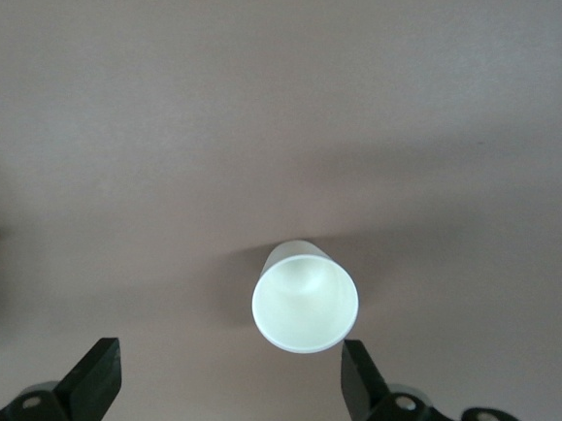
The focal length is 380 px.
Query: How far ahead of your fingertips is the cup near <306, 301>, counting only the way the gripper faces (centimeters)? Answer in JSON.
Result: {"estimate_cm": 17.8}
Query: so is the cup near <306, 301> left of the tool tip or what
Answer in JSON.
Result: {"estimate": false}
